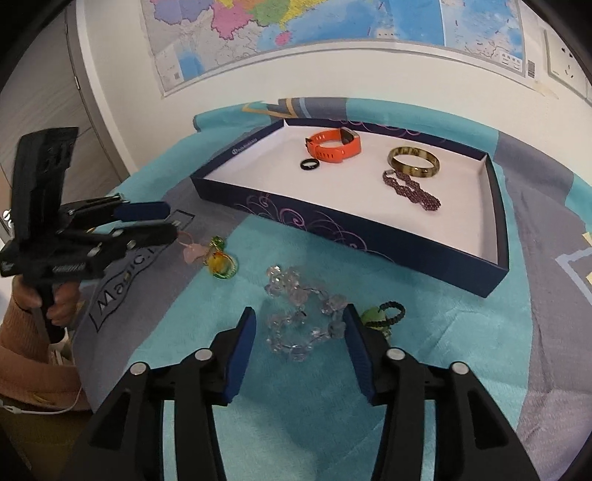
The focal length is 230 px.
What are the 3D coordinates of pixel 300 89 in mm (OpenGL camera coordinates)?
(6, 314, -346)

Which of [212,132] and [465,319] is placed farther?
[212,132]

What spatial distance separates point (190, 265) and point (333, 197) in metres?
0.139

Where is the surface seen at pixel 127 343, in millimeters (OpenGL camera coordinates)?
(-136, -70, -133)

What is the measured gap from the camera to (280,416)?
9.6 centimetres

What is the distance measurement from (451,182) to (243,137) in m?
0.336

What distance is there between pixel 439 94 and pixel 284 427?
42.1 cm

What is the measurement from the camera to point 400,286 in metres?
0.133

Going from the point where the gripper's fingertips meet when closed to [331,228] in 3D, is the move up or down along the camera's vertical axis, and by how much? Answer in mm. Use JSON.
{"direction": "up", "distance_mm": 56}

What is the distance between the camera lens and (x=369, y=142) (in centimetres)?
25.9

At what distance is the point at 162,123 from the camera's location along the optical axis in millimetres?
633

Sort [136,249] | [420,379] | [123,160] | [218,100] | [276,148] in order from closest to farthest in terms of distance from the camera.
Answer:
[420,379]
[136,249]
[276,148]
[218,100]
[123,160]

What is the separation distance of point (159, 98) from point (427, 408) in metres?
0.950

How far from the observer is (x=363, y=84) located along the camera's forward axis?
284 millimetres

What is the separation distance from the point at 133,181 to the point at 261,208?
1.194 feet

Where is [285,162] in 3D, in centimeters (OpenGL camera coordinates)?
(-1.5, 11.5, -26.1)

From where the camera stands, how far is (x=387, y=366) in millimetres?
72

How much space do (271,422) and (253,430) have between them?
0.011 m

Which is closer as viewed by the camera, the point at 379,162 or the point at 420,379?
the point at 420,379

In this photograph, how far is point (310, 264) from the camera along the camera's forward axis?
0.517ft

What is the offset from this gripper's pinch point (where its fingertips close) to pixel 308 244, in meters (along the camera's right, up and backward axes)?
(0.007, 0.045, -0.040)

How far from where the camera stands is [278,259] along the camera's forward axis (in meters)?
0.165

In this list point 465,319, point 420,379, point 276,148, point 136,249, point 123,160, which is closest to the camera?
point 420,379

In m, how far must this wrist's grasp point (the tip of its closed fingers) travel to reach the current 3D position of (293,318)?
0.004

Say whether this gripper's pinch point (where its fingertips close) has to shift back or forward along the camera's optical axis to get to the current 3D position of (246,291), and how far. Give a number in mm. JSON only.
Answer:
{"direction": "forward", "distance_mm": 22}

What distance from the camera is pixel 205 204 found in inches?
9.22

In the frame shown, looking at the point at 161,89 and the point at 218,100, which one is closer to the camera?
the point at 218,100
